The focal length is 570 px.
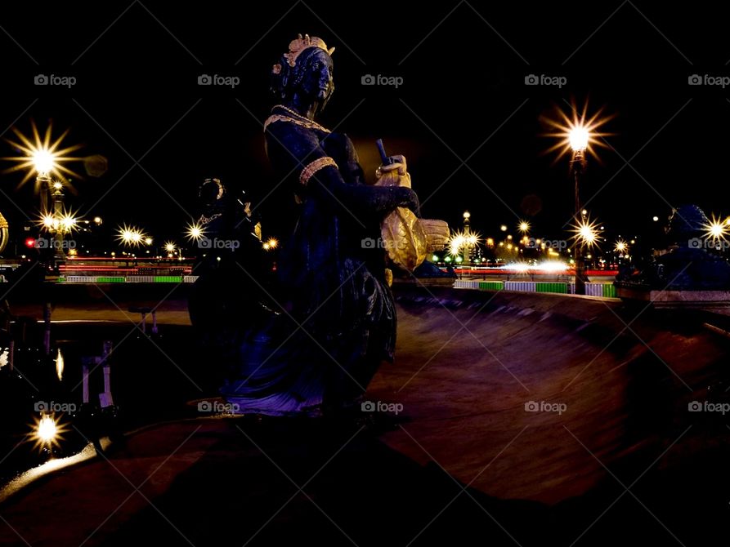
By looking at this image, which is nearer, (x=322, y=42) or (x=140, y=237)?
(x=322, y=42)

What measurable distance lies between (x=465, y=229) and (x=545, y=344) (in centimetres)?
3414

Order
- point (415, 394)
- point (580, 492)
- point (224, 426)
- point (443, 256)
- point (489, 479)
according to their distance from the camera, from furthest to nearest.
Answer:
point (443, 256) → point (415, 394) → point (224, 426) → point (489, 479) → point (580, 492)

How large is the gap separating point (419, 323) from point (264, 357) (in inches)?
298

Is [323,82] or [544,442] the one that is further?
[323,82]

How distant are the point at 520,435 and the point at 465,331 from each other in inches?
253

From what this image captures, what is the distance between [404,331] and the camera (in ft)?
36.5

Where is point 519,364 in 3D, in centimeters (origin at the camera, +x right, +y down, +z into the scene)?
(182, 107, 671)

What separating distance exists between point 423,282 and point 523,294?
717cm

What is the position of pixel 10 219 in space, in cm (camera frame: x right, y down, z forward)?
(-2927, -449, 4722)

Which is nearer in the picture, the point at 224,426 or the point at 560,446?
the point at 560,446

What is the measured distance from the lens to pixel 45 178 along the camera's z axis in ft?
73.8

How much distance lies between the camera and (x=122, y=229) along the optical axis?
2776 inches

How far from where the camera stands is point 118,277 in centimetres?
3378

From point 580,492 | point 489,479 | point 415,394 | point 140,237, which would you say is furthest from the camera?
point 140,237

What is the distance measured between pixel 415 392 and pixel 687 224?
4.68 meters

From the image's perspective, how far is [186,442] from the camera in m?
3.89

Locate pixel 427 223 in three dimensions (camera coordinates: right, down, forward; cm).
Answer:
(47, -38, 432)

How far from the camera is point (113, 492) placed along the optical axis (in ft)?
10.00

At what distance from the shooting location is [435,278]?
1873cm

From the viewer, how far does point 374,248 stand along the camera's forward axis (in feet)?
14.6

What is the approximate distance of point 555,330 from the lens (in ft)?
25.5

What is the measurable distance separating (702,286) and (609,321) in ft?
4.03
